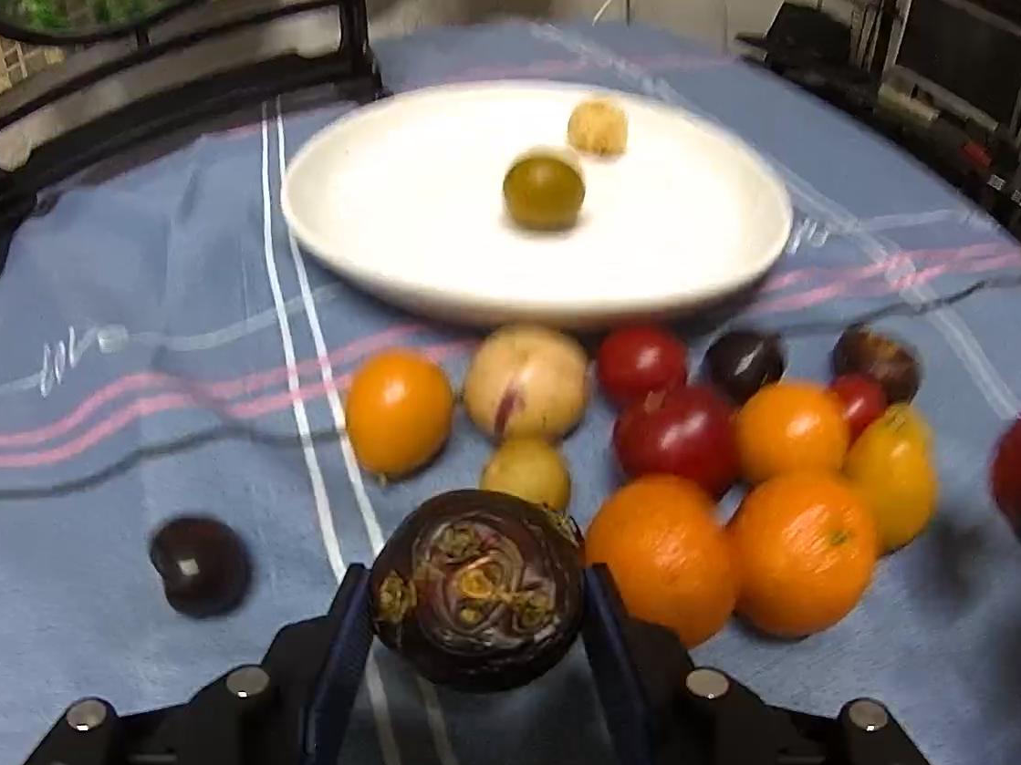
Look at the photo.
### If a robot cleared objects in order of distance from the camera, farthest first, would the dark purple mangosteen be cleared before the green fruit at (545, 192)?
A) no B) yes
A) no

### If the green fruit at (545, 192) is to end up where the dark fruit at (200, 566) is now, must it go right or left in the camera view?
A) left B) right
A) left

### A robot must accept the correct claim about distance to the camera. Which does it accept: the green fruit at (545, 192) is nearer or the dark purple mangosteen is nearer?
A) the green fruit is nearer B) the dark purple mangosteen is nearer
B) the dark purple mangosteen is nearer

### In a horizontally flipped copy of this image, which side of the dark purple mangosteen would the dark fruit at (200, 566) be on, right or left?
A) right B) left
A) right

